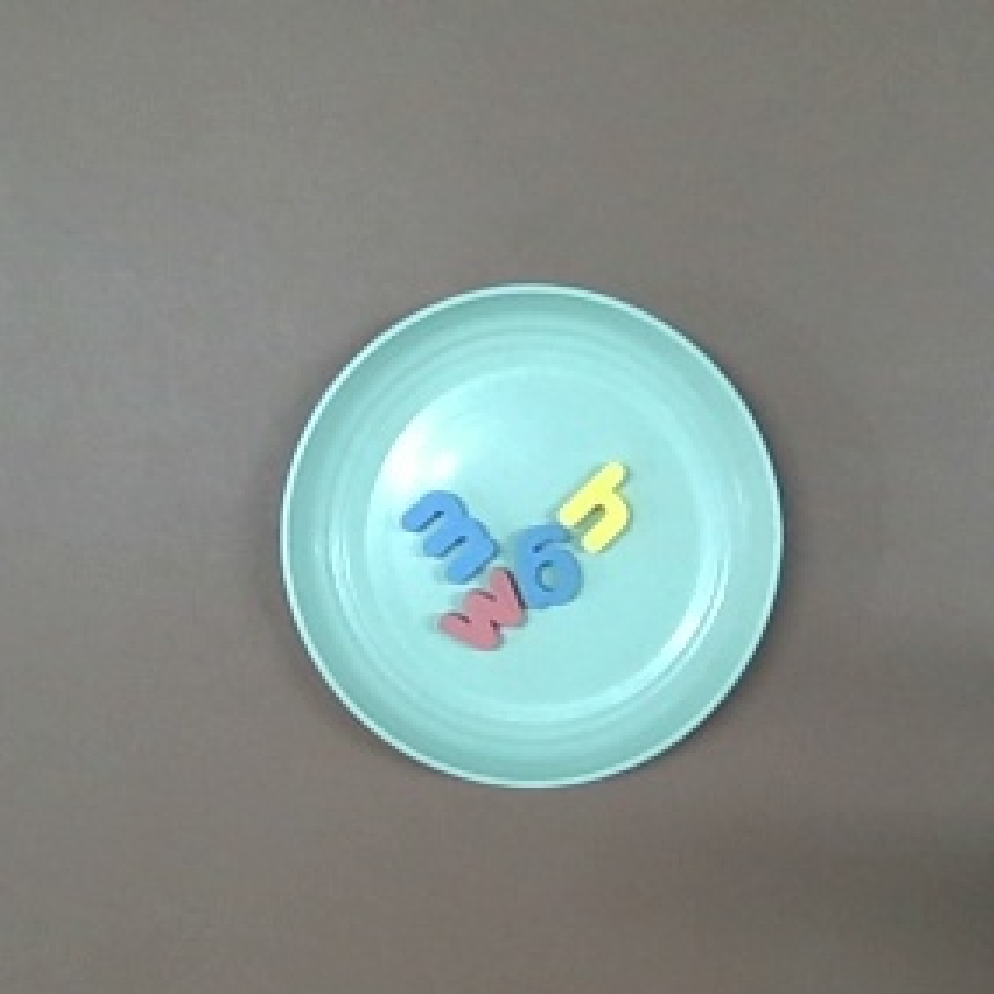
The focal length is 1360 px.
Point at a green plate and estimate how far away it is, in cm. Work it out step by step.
Location: (491, 400)
Opposite edges: (533, 288), (533, 785)
Size in pixels = 785 - 288 = 497 px
True size ~ 19.9 cm
Depth = focal length * true size / size in pixels = 1360 * 19.9 / 497 = 54.5 cm
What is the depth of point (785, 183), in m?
0.547
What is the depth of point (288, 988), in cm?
59.0
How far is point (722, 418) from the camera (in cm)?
53.9
